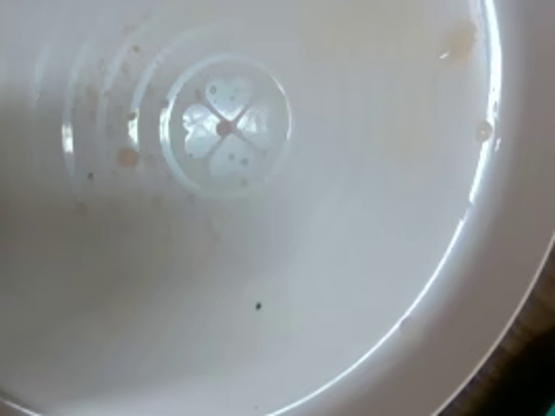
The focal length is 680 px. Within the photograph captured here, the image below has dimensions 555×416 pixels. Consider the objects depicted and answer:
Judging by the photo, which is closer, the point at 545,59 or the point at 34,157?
the point at 34,157

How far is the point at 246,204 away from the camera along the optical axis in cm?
17.3

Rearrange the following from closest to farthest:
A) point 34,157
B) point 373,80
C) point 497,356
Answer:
point 34,157 → point 373,80 → point 497,356

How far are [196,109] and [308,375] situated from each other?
7.9 centimetres

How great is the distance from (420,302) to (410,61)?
2.68 inches

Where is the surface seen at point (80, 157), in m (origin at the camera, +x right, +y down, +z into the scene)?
(-0.045, -0.012, 0.152)

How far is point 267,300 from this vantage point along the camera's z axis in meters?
0.179

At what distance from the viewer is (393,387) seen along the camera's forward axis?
0.189 m

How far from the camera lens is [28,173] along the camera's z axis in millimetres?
147

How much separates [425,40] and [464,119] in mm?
25

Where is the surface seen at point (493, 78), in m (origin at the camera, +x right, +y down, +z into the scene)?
(0.060, -0.036, 0.191)

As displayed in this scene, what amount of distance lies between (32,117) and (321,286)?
0.087 m

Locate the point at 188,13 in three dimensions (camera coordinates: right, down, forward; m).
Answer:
(-0.021, -0.045, 0.157)

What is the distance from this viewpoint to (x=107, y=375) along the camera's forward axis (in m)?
0.163

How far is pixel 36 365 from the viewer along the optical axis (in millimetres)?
155

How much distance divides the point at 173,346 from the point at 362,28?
0.311 ft

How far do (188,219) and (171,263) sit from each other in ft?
0.038

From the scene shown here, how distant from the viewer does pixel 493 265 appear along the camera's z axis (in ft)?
0.637

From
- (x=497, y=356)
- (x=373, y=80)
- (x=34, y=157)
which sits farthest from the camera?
(x=497, y=356)

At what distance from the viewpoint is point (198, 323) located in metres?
0.172

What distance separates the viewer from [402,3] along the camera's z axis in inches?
7.04

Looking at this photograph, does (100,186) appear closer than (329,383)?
Yes
